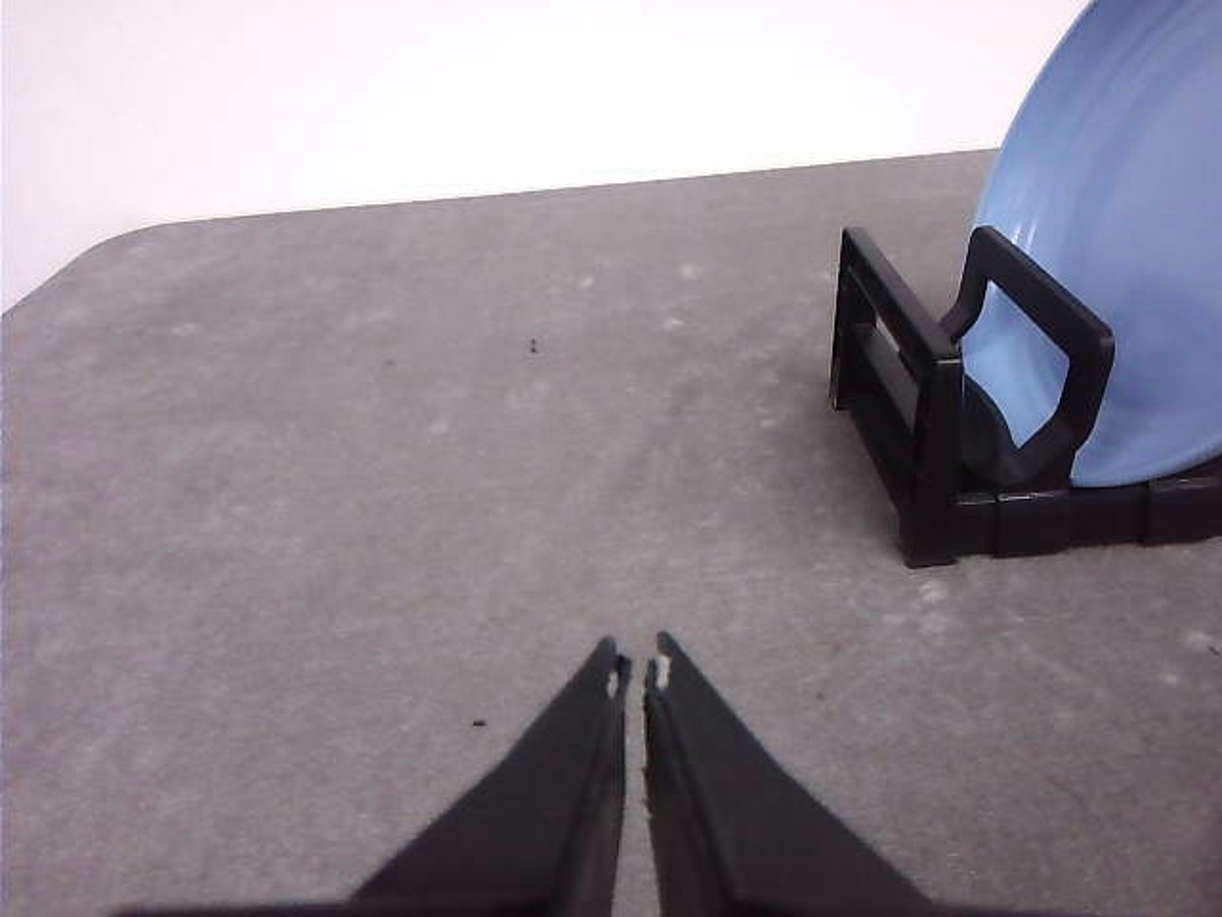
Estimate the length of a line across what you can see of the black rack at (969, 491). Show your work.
True size: about 11.7 cm
Edge pixels: (1008, 241), (1037, 553)
Size in the image = sqrt((1037 - 1008)^2 + (553 - 241)^2) = 313 px
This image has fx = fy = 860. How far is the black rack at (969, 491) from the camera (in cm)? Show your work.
Distance = focal length * true size / size in the image = 860 * 11.7 / 313 = 32.1 cm
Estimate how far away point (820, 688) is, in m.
0.260
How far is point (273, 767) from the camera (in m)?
0.252
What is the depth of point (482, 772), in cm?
24.4
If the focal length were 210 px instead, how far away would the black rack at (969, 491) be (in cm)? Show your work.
Distance = focal length * true size / size in the image = 210 * 11.7 / 313 = 7.8 cm
